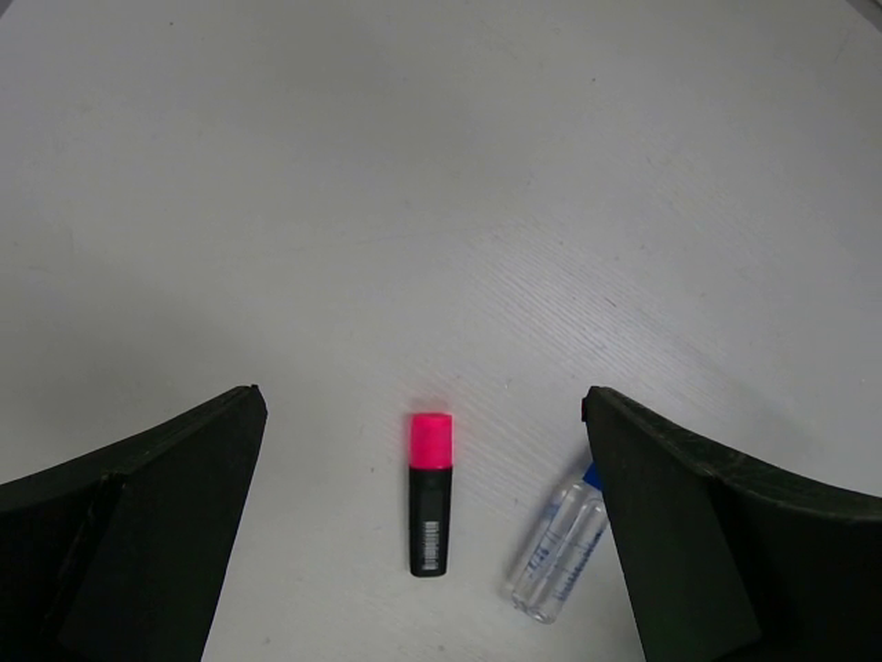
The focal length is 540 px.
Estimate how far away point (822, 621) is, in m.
0.061
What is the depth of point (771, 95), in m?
0.372
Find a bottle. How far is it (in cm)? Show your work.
Location: (556, 545)
Edges: (537, 526), (589, 555)
Size in pixels = √((589 − 537)² + (555 − 526)²) = 60 px
Actual size ≈ 3.7 cm
Distance from the camera = focal length × actual size / size in pixels = 540 × 3.7 / 60 = 33.3 cm
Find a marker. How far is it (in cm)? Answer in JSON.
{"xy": [430, 493], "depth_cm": 33.8}
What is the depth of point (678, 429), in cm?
10.8
